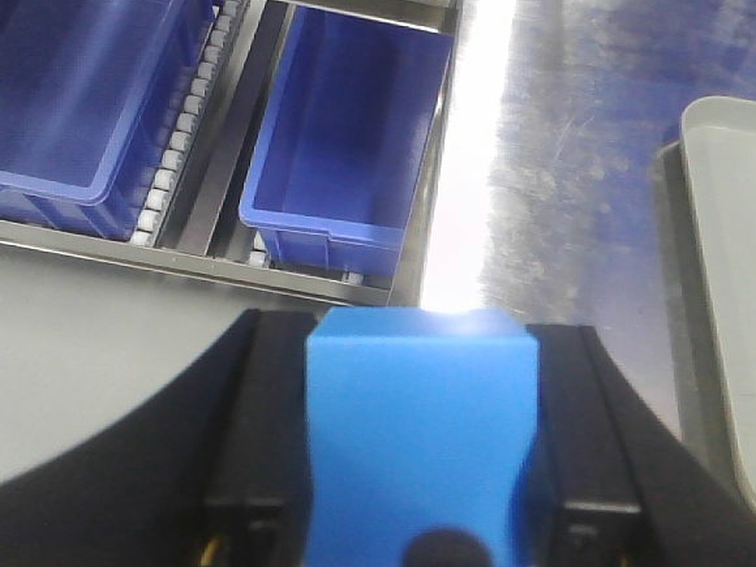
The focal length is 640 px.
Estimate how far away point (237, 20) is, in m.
1.099
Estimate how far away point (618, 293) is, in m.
0.316
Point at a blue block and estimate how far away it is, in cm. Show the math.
Position in the image: (421, 398)
Edge pixels: (309, 437), (533, 438)
Size in the image = √((533 - 309)² + (438 - 437)²) = 224 px
Real size ≈ 3.1 cm
Distance = focal length · real size / size in the image = 640 · 3.1 / 224 = 8.9 cm
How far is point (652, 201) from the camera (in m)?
0.350
